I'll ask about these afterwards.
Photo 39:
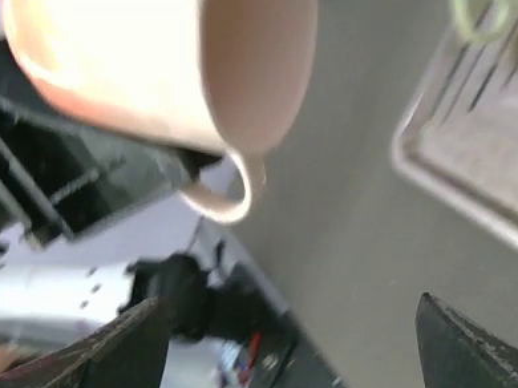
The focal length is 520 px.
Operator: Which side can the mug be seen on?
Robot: Left
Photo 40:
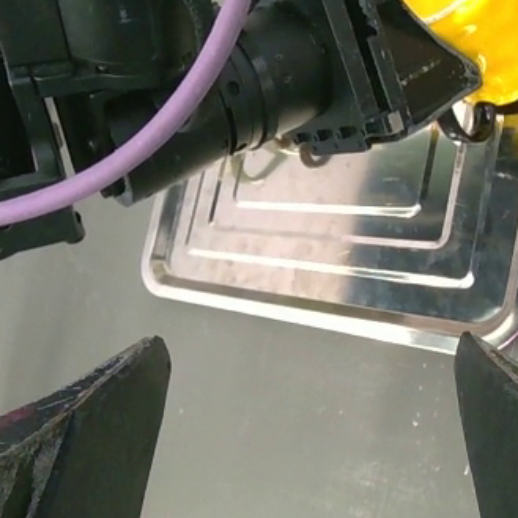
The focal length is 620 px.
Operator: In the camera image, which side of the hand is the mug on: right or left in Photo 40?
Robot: Right
